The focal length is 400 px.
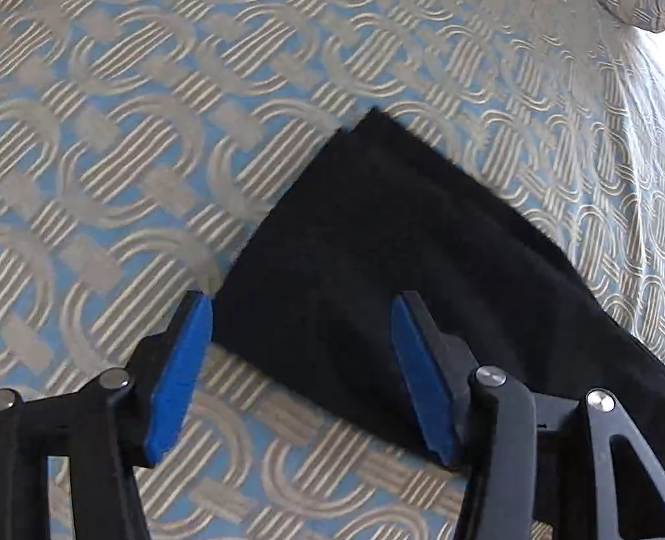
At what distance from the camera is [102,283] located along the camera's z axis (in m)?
0.167

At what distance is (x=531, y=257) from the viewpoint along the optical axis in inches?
9.21

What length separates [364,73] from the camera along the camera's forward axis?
23.6 cm

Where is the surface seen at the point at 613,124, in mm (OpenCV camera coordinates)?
(307, -138, 328)

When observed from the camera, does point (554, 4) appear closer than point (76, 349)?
No

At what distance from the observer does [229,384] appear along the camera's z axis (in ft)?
0.585

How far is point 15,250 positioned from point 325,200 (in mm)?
165

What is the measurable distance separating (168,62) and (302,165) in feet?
0.333

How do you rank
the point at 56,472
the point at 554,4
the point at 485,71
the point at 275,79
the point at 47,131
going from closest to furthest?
the point at 56,472 → the point at 47,131 → the point at 275,79 → the point at 485,71 → the point at 554,4

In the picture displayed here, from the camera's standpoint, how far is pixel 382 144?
8.77 inches

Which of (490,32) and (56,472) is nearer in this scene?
(56,472)

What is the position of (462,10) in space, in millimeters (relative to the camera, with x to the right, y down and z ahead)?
(121, -222, 284)

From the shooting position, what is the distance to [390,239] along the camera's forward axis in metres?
0.210

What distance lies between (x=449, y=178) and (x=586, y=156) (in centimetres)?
18.0

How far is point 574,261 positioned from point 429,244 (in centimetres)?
14.2

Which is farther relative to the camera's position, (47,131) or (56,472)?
(47,131)

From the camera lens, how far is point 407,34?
255mm

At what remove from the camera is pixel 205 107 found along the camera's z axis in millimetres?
198

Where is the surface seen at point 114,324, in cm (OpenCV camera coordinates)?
(-10.0, 2.9, 16.6)

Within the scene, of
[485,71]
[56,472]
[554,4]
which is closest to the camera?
[56,472]

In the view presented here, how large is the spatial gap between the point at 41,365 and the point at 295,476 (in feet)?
0.436

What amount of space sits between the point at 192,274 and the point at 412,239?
4.55 inches

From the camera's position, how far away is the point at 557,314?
0.758ft
